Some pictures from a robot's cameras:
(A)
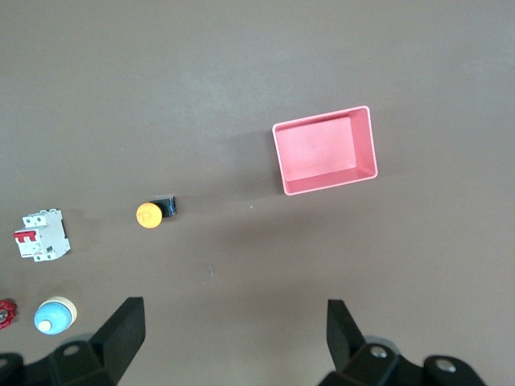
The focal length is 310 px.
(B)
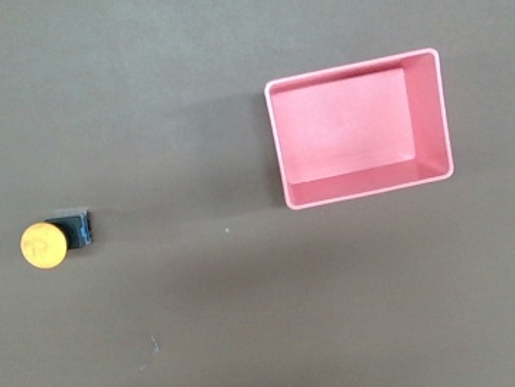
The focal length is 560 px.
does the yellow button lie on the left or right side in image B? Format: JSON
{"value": "left"}
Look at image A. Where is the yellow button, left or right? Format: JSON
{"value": "left"}
